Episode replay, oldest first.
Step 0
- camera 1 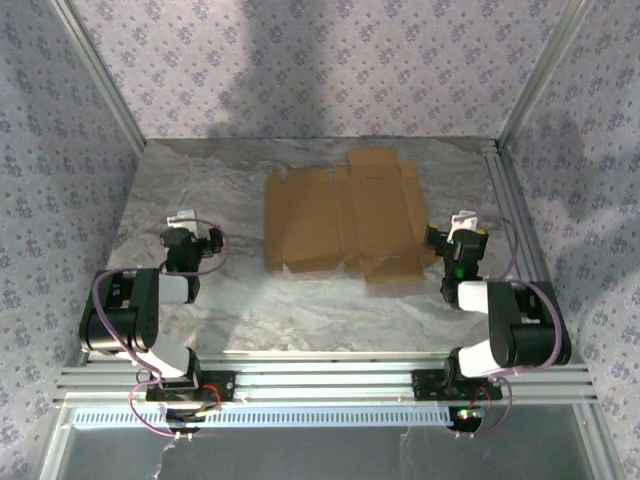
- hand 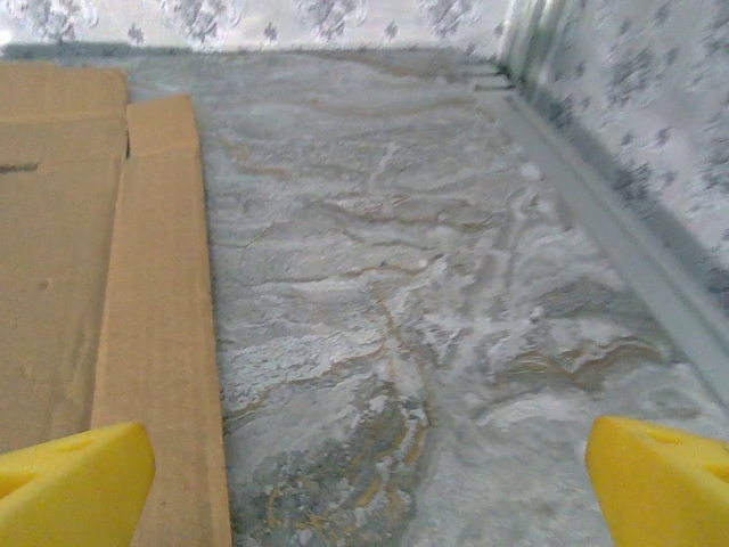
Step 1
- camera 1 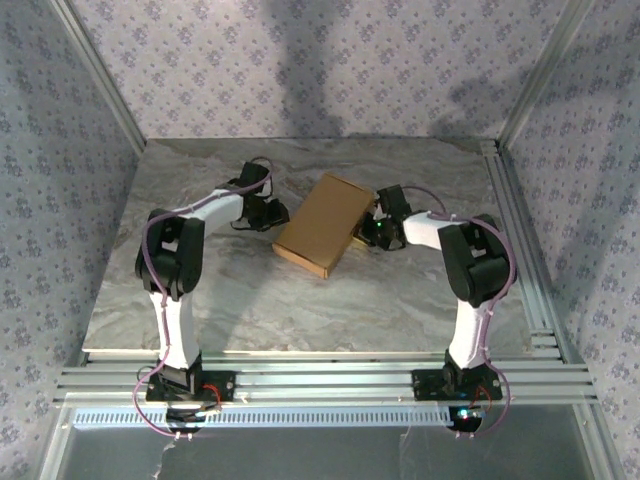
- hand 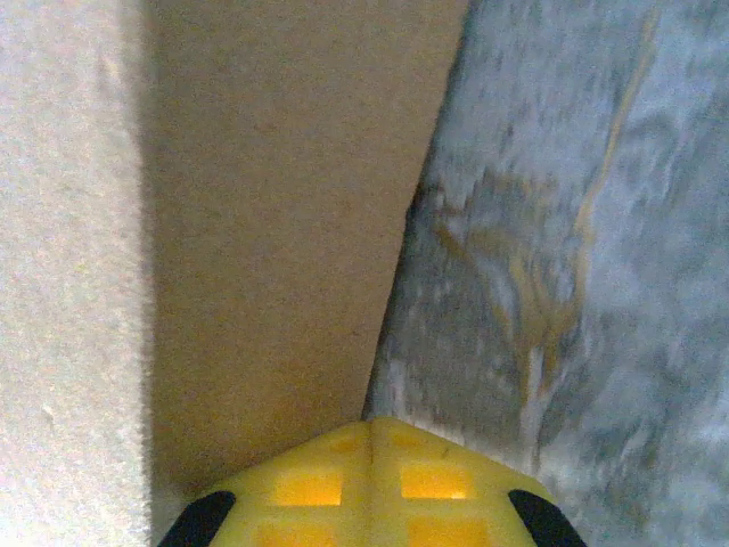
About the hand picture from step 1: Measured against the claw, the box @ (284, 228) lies left.
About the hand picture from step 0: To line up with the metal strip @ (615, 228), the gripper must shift right.
